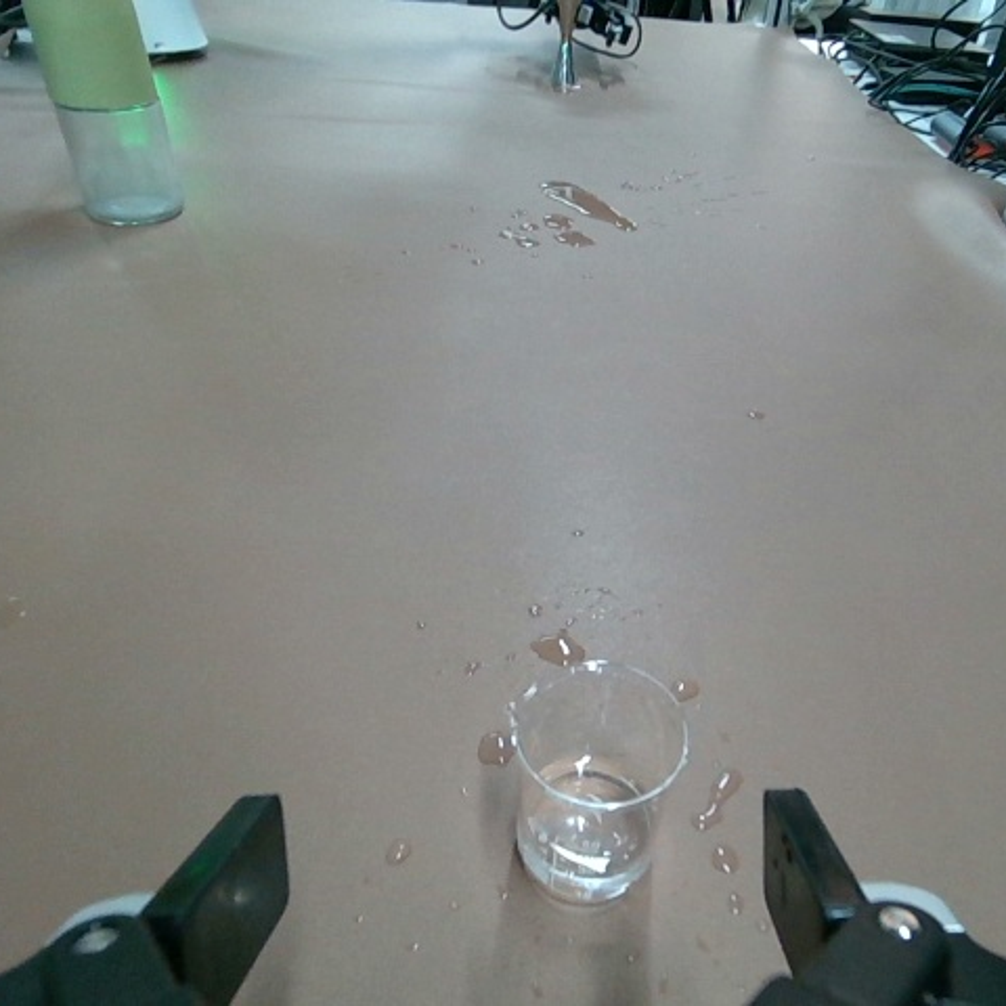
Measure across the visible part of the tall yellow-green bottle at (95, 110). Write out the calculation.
Actual span ≈ 6.9 cm
Edges: (59, 120), (156, 94)
Apparent span = √((156 - 59)² + (120 - 94)²) = 100 px
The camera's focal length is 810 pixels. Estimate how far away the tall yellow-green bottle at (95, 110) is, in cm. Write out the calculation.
Distance = focal length × actual span / apparent span = 810 × 6.9 / 100 = 55.9 cm
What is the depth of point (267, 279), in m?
0.572
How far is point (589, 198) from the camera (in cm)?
75.0
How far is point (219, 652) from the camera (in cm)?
31.6
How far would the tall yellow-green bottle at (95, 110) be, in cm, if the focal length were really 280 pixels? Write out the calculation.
Distance = focal length × actual span / apparent span = 280 × 6.9 / 100 = 19.3 cm
